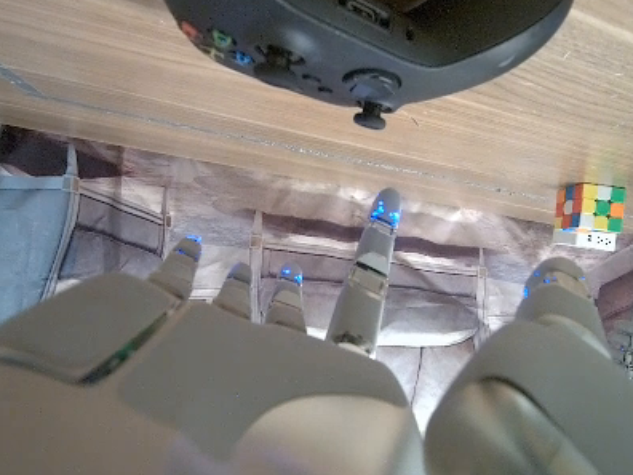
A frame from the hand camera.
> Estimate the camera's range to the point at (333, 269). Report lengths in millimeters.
736 mm.
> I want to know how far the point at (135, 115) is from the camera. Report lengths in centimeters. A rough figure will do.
44 cm.
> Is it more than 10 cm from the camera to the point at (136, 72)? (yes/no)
Yes.
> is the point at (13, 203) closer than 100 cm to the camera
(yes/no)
Yes.
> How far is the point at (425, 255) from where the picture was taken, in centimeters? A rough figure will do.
84 cm.
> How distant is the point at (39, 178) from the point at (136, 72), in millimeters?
457 mm.
